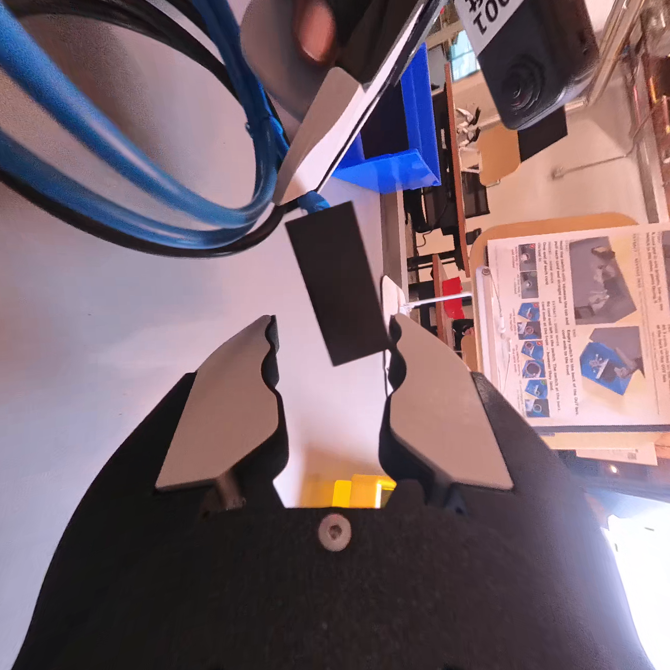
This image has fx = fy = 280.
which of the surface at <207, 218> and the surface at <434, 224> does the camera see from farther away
The surface at <434, 224>

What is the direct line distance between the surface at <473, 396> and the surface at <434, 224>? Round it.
283 cm

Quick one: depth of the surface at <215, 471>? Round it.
6 cm

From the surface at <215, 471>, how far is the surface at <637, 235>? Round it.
60 cm

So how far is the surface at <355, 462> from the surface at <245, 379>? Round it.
28 cm

